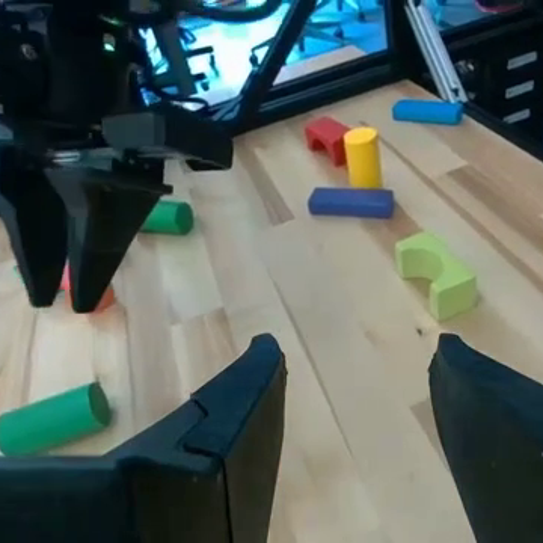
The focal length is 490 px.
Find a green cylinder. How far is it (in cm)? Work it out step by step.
Pixel: (50, 420)
Endpoints: (43, 398), (60, 445)
Span in pixels = √((60 - 43)² + (445 - 398)²) = 50 px
Physical span ≈ 3.2 cm
Depth = focal length × physical span / span in pixels = 490 × 3.2 / 50 = 31.4 cm
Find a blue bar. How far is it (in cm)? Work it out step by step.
Pixel: (350, 202)
Endpoints: (308, 200), (394, 204)
Span in pixels = √((394 - 308)² + (204 - 200)²) = 86 px
Physical span ≈ 7.8 cm
Depth = focal length × physical span / span in pixels = 490 × 7.8 / 86 = 44.4 cm
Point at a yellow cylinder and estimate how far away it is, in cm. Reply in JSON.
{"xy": [361, 156], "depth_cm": 43.8}
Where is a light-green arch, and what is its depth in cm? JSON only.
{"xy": [436, 275], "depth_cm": 35.2}
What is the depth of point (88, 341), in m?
0.386
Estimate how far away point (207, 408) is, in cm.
7.1
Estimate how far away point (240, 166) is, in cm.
55.2
